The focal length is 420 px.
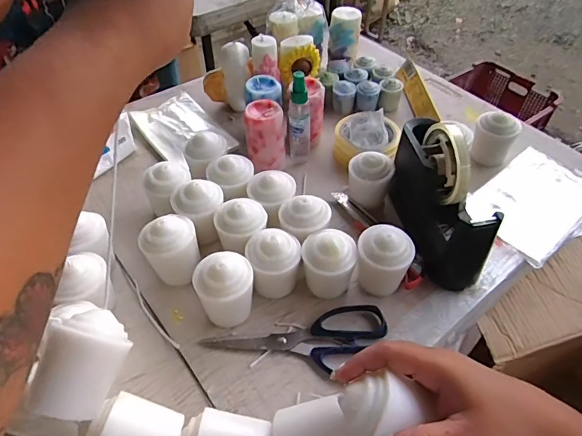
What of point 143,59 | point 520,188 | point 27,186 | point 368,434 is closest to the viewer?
point 27,186

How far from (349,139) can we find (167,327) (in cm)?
34.5

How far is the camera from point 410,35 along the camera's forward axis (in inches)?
101.16

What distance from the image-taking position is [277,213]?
48.2cm

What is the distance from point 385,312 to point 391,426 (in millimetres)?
173

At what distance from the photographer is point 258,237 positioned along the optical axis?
43.5cm

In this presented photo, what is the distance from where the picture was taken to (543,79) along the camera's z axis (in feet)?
7.684

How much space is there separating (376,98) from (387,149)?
0.106 meters

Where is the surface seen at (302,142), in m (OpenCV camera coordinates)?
(0.017, -0.108, 0.601)

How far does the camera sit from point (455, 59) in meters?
2.371

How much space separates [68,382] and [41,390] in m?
0.017

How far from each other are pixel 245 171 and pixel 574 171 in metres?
0.462

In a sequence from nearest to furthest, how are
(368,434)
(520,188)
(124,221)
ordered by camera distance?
(368,434), (124,221), (520,188)

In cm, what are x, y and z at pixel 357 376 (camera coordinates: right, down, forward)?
(4.8, 11.4, 30.8)

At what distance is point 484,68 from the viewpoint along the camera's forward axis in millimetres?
1672

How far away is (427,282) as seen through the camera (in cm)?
47.1

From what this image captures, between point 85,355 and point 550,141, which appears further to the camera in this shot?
point 550,141

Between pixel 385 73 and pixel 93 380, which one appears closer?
pixel 93 380

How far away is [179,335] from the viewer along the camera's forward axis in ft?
1.443

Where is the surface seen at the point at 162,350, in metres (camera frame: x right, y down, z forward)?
(-0.127, 0.131, 0.429)

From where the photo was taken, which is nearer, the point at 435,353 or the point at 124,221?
the point at 435,353

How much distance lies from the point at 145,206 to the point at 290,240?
0.225 m

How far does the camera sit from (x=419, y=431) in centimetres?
27.0
